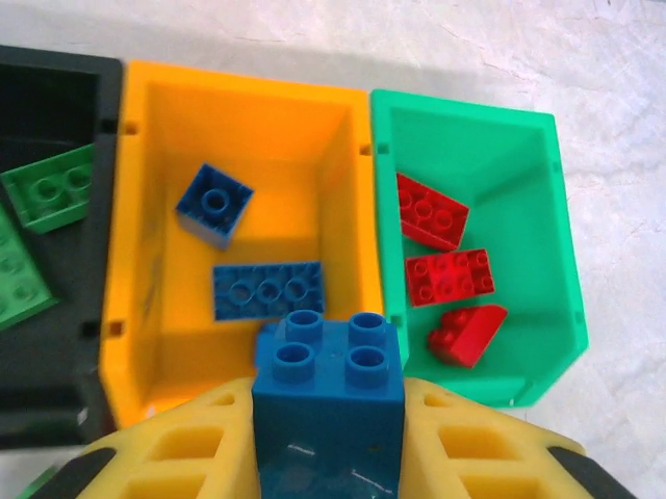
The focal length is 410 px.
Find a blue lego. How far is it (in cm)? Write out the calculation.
Pixel: (211, 207)
Edge pixels: (186, 191), (238, 220)
Size in the image = √((238 − 186)² + (220 − 191)²) = 60 px
Actual size ≈ 3.2 cm
Distance from the camera = focal length × actual size / size in the image = 410 × 3.2 / 60 = 21.9 cm
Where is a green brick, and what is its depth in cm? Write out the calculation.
Pixel: (47, 189)
Edge pixels: (45, 159), (66, 224)
Size in the image = √((66 − 45)² + (224 − 159)²) = 68 px
Actual size ≈ 3.7 cm
Distance from the camera = focal length × actual size / size in the image = 410 × 3.7 / 68 = 22.3 cm
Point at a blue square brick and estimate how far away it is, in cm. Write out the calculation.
Pixel: (327, 390)
Edge pixels: (254, 404), (404, 404)
Size in the image = 404 − 254 = 150 px
Actual size ≈ 2.9 cm
Distance from the camera = focal length × actual size / size in the image = 410 × 2.9 / 150 = 7.9 cm
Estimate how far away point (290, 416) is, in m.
0.08
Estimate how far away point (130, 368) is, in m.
0.17
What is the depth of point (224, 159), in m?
0.27
